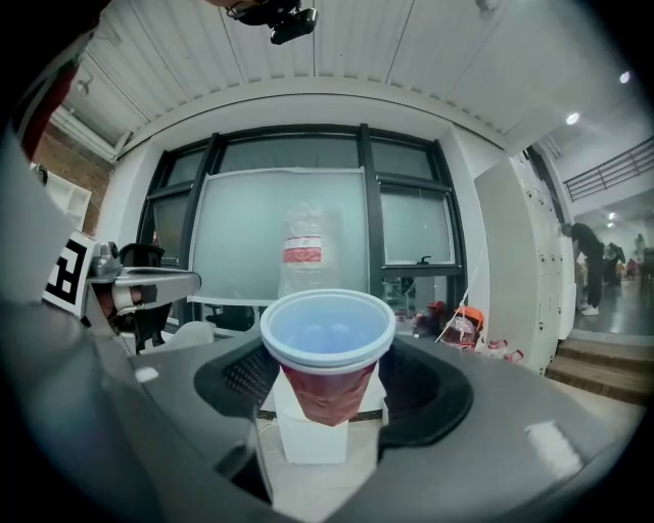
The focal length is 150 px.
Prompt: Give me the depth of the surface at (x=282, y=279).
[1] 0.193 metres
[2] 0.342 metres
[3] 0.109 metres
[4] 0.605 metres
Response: 4

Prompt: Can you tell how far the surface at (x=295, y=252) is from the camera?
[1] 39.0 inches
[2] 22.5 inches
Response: 2

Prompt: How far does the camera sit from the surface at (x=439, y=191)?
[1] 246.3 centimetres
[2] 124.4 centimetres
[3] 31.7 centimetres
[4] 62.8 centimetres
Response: 2

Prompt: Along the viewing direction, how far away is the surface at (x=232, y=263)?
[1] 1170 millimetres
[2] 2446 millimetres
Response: 1

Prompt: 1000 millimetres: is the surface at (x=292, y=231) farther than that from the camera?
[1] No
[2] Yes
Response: 1

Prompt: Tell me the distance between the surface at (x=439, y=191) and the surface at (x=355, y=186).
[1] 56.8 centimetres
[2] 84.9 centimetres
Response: 2

